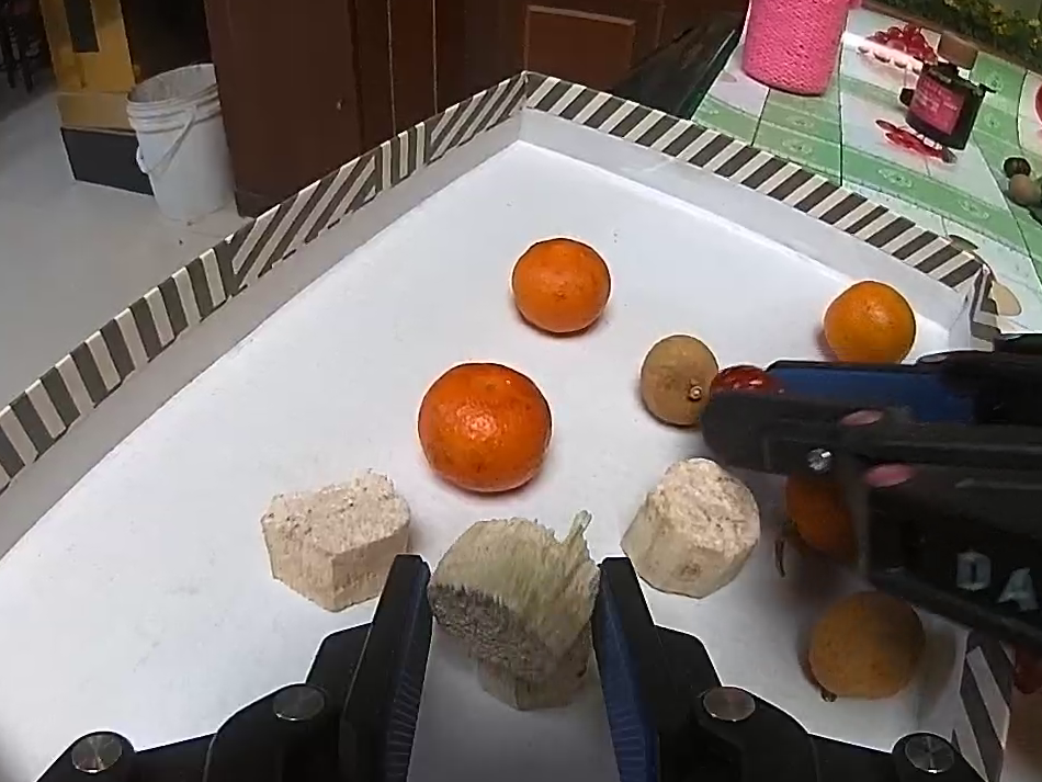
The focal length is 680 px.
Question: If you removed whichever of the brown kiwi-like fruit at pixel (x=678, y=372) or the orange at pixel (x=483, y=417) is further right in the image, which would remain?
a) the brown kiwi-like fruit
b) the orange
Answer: b)

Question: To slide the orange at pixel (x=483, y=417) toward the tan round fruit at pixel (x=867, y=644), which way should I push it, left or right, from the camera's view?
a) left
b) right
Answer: b)

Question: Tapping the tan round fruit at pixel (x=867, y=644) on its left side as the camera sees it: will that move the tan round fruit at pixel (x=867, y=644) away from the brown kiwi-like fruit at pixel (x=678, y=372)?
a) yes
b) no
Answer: a)

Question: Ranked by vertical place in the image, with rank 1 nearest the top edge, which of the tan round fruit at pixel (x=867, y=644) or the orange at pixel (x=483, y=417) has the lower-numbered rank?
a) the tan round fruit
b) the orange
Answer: b)

